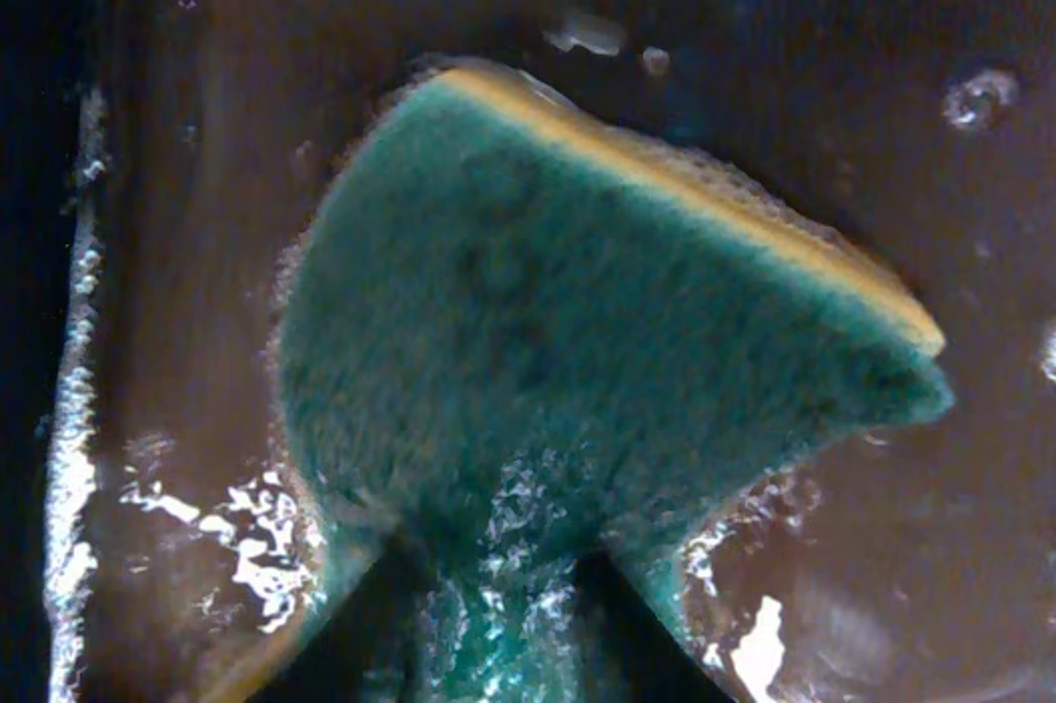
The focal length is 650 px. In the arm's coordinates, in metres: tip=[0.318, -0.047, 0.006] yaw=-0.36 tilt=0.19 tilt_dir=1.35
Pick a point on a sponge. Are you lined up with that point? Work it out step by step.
Sponge: pixel (586, 335)
Going straight down, the gripper lands at: (491, 574)
Gap right in the picture ≈ 0.012 m
Gap up in the picture ≈ 0.037 m
Picture right, in the arm's axes = (cos(yaw), sin(yaw)) = (cos(-0.36), sin(-0.36)) = (0.936, -0.352)
Picture up, in the arm's axes = (-sin(yaw), cos(yaw)) = (0.352, 0.936)
Move = gap right × picture right + gap up × picture up = 0.012 × (0.936, -0.352) + 0.037 × (0.352, 0.936) = (0.024, 0.030) m
Goal = tip + move = (0.318, -0.047) + (0.024, 0.030) = (0.342, -0.017) m
Length of the move = √(0.024² + 0.030²) = 0.038 m
Lined up (within 0.02 m)? 0.038 ≥ 0.02, so no
